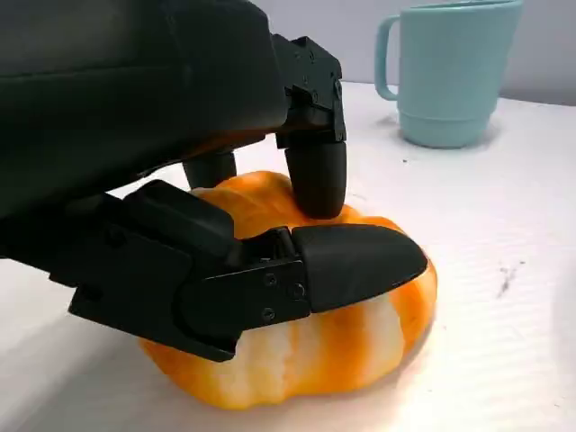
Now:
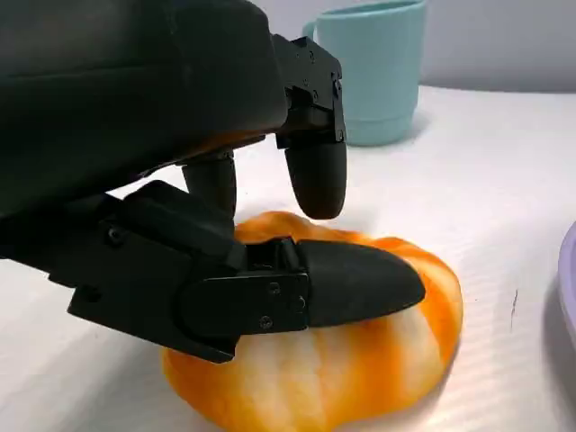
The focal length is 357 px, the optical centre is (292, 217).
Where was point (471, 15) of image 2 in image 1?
[541, 24]
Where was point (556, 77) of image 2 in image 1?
out of view
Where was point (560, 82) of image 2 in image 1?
out of view
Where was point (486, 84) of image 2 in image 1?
[550, 95]
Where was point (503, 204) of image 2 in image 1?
out of view
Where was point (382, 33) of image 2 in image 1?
[466, 31]
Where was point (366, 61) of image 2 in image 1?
[445, 59]
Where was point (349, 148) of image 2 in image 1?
[413, 149]
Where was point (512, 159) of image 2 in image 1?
out of view
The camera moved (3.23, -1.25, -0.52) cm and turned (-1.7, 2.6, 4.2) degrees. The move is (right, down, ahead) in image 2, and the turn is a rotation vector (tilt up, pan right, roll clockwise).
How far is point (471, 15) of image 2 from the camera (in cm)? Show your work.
Match in image 1: (541, 24)
Lens distortion: small
With the camera's turn undone = (541, 24) rotated by (1.7, -2.6, -4.2) degrees = (507, -1)
Shift in x = 507 - 471 = 36 px
Pixels from centre = 507 - 292 = 215 px
Depth = (focal length * move right - pixels from centre * move ahead) / shift = (357 * 3.23 - 215 * (-0.52)) / 36 = (1153.11 - (-111.8)) / 36 = 1264.91 / 36 = 35.1 cm
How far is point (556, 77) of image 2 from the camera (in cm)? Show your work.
Match in image 1: out of view, so can't triangulate
Depth: about 33.3 cm
